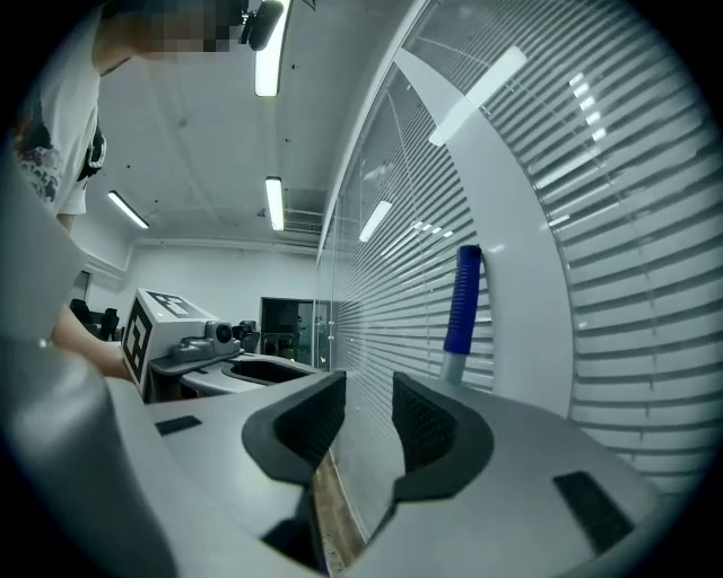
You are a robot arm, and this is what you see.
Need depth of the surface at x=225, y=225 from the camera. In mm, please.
Its depth is about 3227 millimetres.
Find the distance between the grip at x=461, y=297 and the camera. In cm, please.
Roughly 18.3 centimetres.
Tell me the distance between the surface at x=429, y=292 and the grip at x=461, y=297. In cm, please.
That's roughly 13.6 centimetres.
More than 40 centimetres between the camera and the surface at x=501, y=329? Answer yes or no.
No
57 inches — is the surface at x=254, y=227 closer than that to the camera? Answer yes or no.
No
